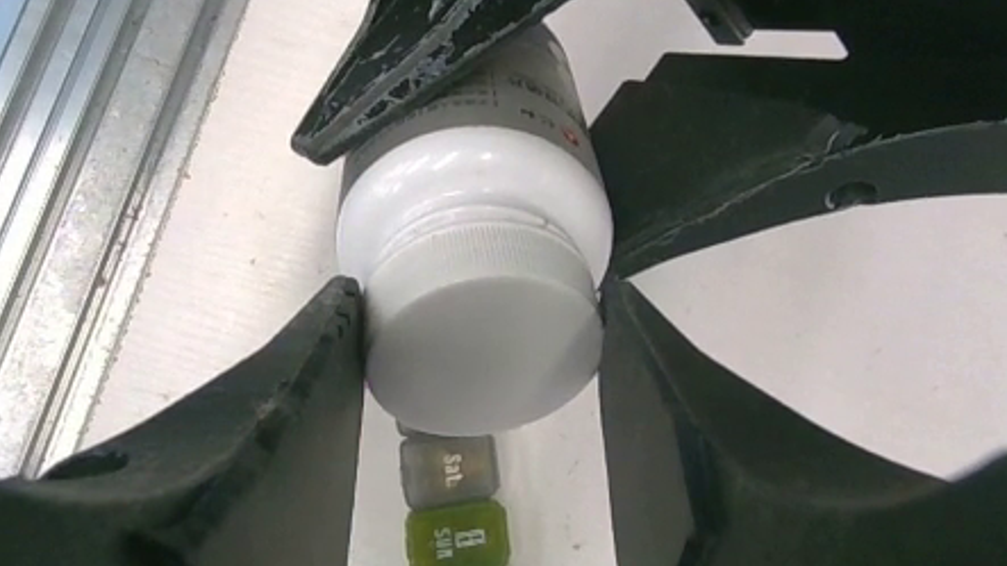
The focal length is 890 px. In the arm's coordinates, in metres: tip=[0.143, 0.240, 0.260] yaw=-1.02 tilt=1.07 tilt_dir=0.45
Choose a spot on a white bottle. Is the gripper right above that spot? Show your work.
White bottle: pixel (473, 210)
Where the gripper would land: (485, 299)
Error right in the picture ≈ -0.004 m
Error up in the picture ≈ 0.013 m
Picture right, in the arm's axes = (cos(yaw), sin(yaw)) = (cos(-1.02), sin(-1.02)) = (0.523, -0.852)
Picture up, in the arm's axes = (-sin(yaw), cos(yaw)) = (0.852, 0.523)
Move = error right * picture right + error up * picture up = -0.004 * (0.523, -0.852) + 0.013 * (0.852, 0.523) = (0.009, 0.010) m
New position = tip + move = (0.143, 0.240) + (0.009, 0.010) = (0.152, 0.250) m
Length of the move = sqrt(0.009^2 + 0.010^2) = 0.013 m
Lined up (within 0.02 m)? 0.013 < 0.02, so yes
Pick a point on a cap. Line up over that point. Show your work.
Cap: pixel (483, 312)
Where the gripper would land: (485, 299)
Error right in the picture ≈ -0.003 m
Error up in the picture ≈ -0.003 m
Picture right, in the arm's axes = (cos(yaw), sin(yaw)) = (cos(-1.02), sin(-1.02)) = (0.523, -0.852)
Picture up, in the arm's axes = (-sin(yaw), cos(yaw)) = (0.852, 0.523)
Move = error right * picture right + error up * picture up = -0.003 * (0.523, -0.852) + (-0.003) * (0.852, 0.523) = (-0.004, 0.001) m
New position = tip + move = (0.143, 0.240) + (-0.004, 0.001) = (0.139, 0.241) m
Length of the move = sqrt((-0.004)^2 + 0.001^2) = 0.004 m
Lined up before moving (within 0.02 m)? 0.004 < 0.02, so yes
